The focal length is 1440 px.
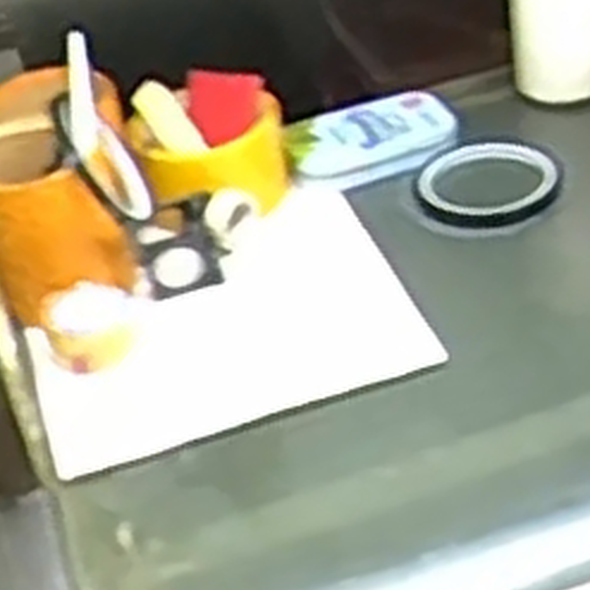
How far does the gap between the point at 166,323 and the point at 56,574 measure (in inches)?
8.26

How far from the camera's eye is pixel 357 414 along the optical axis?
0.790 m

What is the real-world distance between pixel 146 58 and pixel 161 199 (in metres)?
0.942

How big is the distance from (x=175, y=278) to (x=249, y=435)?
5.93 inches

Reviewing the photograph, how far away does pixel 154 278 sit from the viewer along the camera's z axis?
89.5 centimetres

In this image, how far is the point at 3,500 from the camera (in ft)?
2.476

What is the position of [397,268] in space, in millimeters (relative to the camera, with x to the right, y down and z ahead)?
(64, -16, 894)

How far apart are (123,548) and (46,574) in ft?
0.131

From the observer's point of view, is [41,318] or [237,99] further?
[237,99]

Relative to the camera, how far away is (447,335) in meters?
0.813

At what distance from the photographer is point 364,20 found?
180.0 centimetres

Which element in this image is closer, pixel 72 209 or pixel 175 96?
pixel 72 209

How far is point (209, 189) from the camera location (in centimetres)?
93.6

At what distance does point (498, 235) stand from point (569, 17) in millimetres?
254

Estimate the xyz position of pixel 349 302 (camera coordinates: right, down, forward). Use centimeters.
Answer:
(3.5, 0.5, 90.1)

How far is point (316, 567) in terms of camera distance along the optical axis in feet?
2.331

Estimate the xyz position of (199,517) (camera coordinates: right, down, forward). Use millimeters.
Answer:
(-49, 114, 735)

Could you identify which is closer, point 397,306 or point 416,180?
point 397,306

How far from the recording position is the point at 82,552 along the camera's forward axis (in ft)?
2.379

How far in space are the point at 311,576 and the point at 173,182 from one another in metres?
0.322

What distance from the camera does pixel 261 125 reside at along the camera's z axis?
38.47 inches
